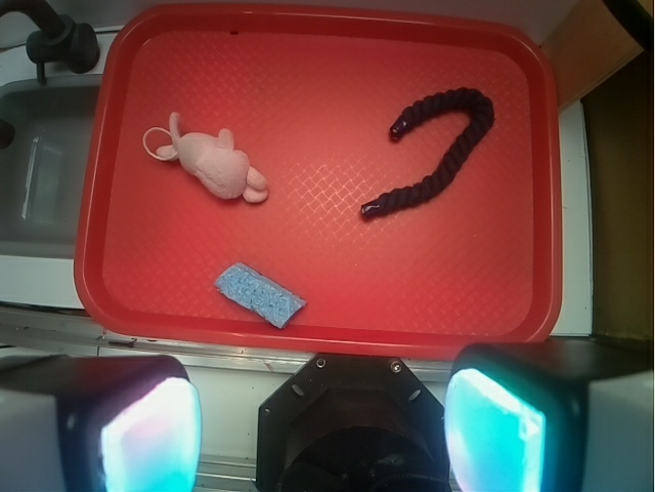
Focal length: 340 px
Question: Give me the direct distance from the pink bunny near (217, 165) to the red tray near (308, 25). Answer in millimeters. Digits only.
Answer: 169

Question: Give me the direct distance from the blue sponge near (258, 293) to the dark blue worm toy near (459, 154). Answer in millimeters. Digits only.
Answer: 211

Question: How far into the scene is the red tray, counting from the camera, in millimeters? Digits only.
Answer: 311

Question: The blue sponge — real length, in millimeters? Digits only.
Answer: 68

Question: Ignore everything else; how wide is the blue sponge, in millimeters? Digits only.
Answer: 29

